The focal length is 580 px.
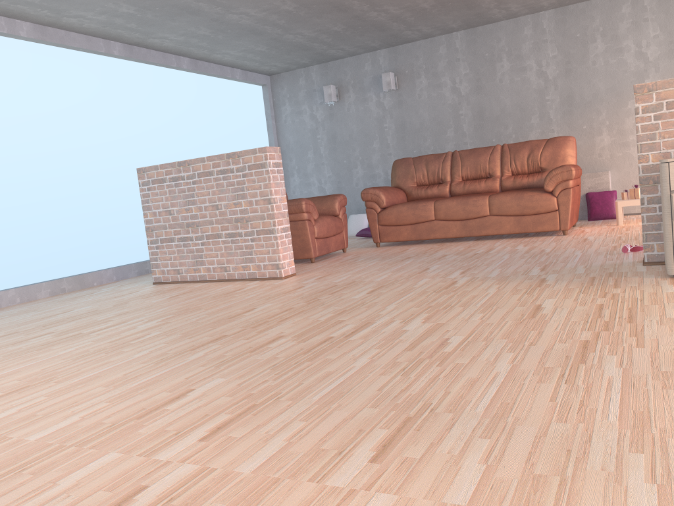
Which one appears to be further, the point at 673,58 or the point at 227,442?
the point at 673,58

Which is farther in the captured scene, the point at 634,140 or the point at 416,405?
the point at 634,140

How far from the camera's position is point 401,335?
2502mm

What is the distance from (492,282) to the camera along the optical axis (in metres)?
3.50

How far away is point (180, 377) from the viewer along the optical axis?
2237mm

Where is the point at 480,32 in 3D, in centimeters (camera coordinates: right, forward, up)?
(178, 721, 272)

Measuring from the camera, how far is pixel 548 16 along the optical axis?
6.84 metres

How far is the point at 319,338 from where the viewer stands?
2.61 meters

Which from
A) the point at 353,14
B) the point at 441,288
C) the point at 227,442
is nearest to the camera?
the point at 227,442

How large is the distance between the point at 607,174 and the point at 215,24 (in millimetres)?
4590

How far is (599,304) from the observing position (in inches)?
104

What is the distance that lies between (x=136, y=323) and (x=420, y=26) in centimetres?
508

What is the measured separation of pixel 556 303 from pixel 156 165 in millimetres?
3656

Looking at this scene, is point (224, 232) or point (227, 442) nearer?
point (227, 442)

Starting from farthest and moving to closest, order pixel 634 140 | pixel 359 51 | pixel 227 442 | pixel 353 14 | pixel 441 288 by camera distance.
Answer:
pixel 359 51 > pixel 634 140 > pixel 353 14 > pixel 441 288 > pixel 227 442

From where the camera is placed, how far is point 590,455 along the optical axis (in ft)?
4.19

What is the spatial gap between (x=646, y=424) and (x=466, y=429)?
421 mm

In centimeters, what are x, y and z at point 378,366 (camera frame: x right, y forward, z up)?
(15, 209, -41)

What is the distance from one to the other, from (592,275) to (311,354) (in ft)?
6.14

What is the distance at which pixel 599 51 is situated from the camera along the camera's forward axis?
665cm

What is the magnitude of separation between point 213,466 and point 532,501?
751 millimetres

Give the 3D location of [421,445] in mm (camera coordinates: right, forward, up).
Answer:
(206, 1425, -468)

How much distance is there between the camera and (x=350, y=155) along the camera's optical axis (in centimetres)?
825
